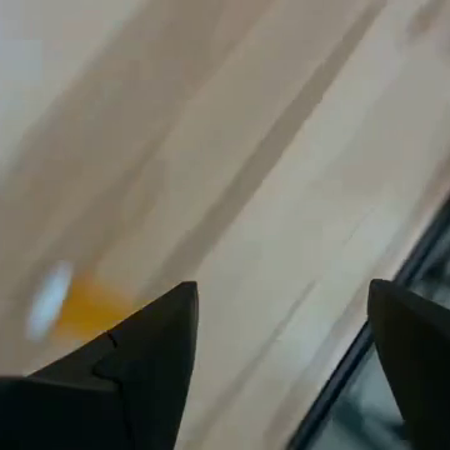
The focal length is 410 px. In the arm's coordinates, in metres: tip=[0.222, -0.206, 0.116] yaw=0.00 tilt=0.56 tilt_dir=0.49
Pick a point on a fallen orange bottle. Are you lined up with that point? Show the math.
Fallen orange bottle: at (80, 306)
Going straight down, the gripper lands at: (155, 246)
Gap right in the image ~ -0.038 m
Gap up in the image ~ -0.029 m
Image right, in the arm's axes = (cos(yaw), sin(yaw)) = (cos(0.00), sin(0.00)) = (1.000, 0.000)
Image up, in the arm's axes = (-sin(yaw), cos(yaw)) = (0.000, 1.000)
Move = gap right * image right + gap up * image up = -0.038 * (1.000, 0.000) + (-0.029) * (0.000, 1.000) = (-0.038, -0.029) m
Target = tip + move = (0.222, -0.206) + (-0.038, -0.029) = (0.184, -0.235) m
Distance to move = sqrt((-0.038)**2 + (-0.029)**2) = 0.048 m
Lined up (within 0.02 m)? 0.048 >= 0.02, so no
